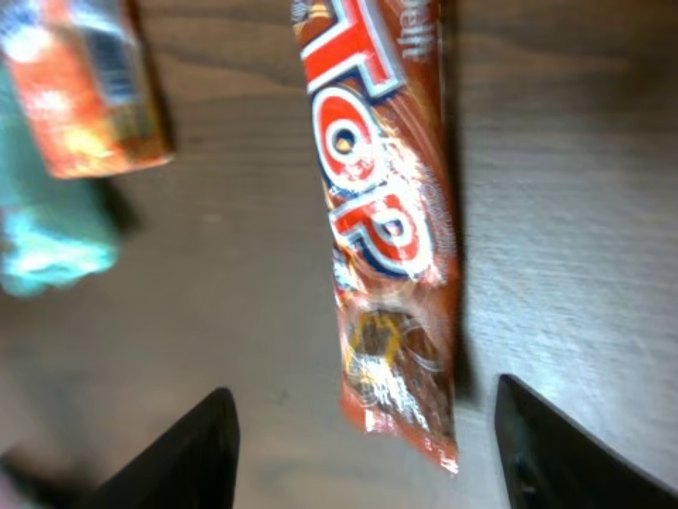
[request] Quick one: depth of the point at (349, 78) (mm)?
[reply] Approx. 129 mm.
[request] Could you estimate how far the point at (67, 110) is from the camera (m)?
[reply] Approx. 0.184 m.
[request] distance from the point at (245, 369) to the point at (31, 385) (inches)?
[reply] Approx. 12.0 in.
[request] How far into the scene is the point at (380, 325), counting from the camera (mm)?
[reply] Approx. 158 mm.
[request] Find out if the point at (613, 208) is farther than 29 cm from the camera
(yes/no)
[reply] No.
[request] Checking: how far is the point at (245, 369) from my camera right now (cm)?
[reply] Approx. 24.8 cm.
